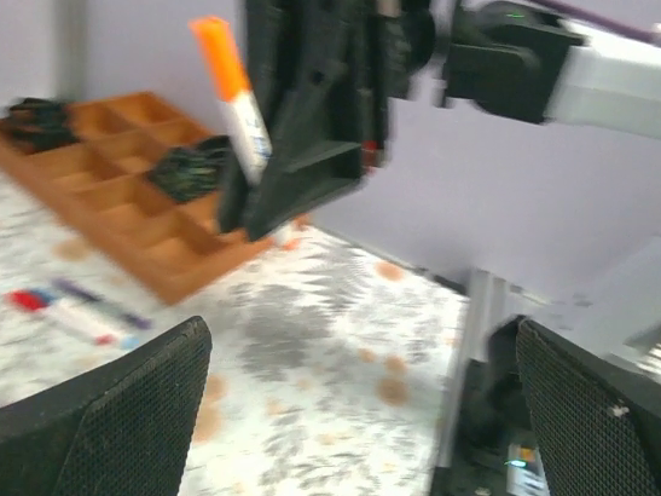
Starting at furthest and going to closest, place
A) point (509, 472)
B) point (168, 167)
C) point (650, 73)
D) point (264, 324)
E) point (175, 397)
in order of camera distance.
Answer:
point (168, 167)
point (264, 324)
point (509, 472)
point (650, 73)
point (175, 397)

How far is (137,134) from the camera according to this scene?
30.30 inches

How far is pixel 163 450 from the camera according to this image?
4.61 inches

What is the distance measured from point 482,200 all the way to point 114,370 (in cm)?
73.2

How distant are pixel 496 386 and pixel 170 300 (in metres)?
0.365

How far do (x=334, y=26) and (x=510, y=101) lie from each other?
0.137 meters

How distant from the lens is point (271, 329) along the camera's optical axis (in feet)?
2.025

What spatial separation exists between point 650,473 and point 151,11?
34.40 inches

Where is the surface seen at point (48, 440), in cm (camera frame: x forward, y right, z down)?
(7.7, -4.0, 2.8)

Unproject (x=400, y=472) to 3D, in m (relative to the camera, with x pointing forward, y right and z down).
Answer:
(0.519, 0.072, 0.229)

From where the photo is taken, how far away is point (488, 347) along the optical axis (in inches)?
21.29

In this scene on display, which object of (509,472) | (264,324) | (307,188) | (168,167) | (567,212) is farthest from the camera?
(567,212)

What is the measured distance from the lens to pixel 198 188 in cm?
69.4

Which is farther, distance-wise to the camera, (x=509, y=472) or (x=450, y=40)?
(x=509, y=472)

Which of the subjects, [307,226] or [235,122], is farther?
[307,226]

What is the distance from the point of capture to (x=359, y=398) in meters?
0.576

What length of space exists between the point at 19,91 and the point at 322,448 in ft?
2.318

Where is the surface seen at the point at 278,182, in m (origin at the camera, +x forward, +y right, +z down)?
(0.244, -0.023, -0.030)

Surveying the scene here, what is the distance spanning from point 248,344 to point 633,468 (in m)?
0.536

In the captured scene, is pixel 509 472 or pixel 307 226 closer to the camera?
pixel 509 472

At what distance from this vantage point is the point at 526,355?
136 millimetres

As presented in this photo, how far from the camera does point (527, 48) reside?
30.5 cm

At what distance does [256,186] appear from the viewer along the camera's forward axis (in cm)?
24.2
